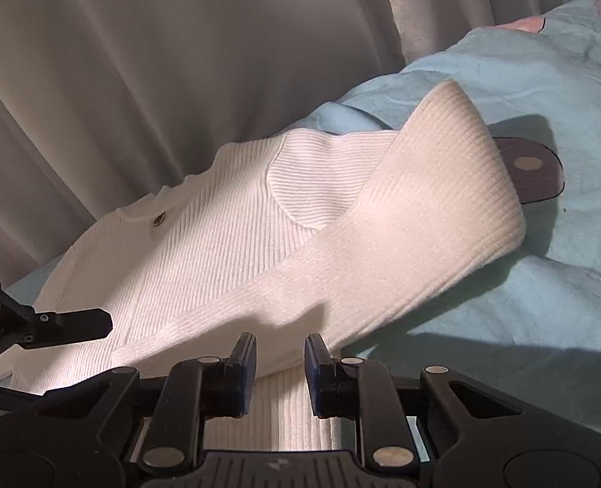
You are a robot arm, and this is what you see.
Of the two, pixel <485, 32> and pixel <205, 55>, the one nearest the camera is pixel <485, 32>.
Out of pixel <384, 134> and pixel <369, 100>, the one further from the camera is pixel <369, 100>.
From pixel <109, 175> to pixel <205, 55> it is 8.7 in.
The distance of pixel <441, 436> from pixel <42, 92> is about 21.2 in.
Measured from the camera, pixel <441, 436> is 2.7 in away.
